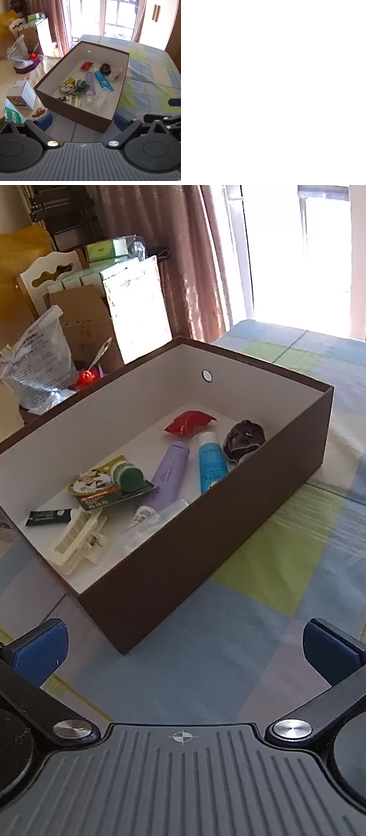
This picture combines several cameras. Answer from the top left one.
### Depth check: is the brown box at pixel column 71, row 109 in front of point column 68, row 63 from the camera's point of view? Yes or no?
yes

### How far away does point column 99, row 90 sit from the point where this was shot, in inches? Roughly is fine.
around 17 inches

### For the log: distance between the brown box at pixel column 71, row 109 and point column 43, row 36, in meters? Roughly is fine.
around 1.16 meters

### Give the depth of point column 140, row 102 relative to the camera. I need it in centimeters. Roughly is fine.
around 42 centimeters

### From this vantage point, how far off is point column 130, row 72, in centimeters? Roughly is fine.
around 53 centimeters

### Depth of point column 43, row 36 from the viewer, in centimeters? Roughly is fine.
around 104 centimeters

